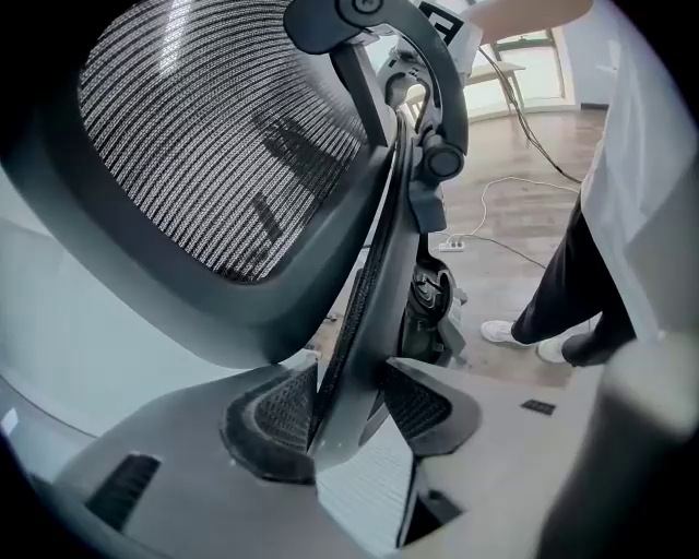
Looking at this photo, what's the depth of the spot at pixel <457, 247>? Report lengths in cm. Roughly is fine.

105

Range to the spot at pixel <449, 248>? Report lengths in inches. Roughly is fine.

43

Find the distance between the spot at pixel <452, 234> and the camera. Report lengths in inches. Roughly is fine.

44

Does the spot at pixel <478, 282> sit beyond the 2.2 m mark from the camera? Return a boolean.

false

